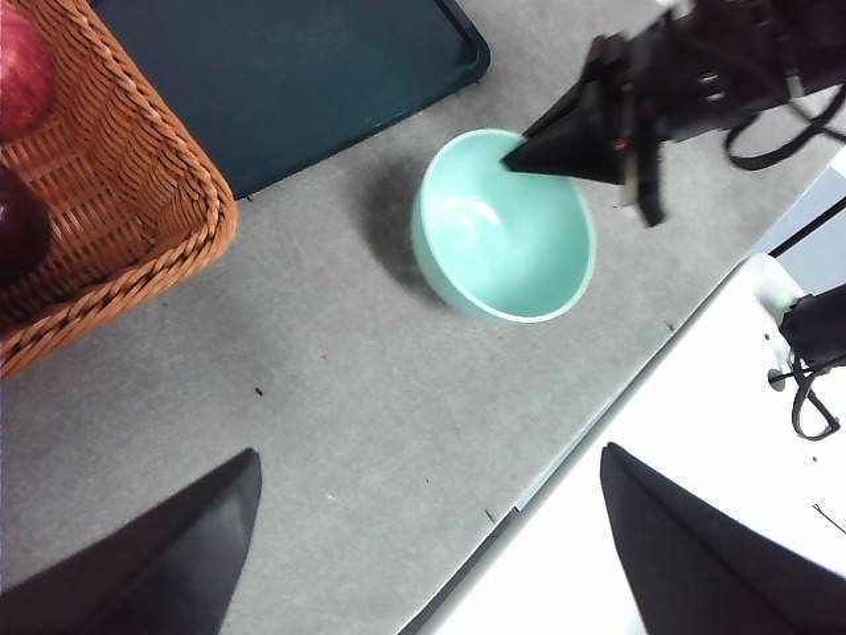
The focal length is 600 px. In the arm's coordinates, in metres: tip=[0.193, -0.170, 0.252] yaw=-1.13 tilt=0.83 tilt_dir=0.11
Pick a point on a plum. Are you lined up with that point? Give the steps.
Plum: pixel (20, 229)
Going straight down, the gripper lands at: (294, 538)
Offset right in the image: about -0.140 m
Offset up in the image: about 0.123 m
Image right, in the arm's axes = (cos(yaw), sin(yaw)) = (cos(-1.13), sin(-1.13)) = (0.427, -0.904)
Image up, in the arm's axes = (-sin(yaw), cos(yaw)) = (0.904, 0.427)
Move = offset right * image right + offset up * image up = -0.140 * (0.427, -0.904) + 0.123 * (0.904, 0.427) = (0.051, 0.179) m
Goal = tip + move = (0.193, -0.170) + (0.051, 0.179) = (0.244, 0.009) m
Distance to move = sqrt(0.051^2 + 0.179^2) = 0.186 m
Lined up (within 0.02 m)? 0.186 >= 0.02, so no
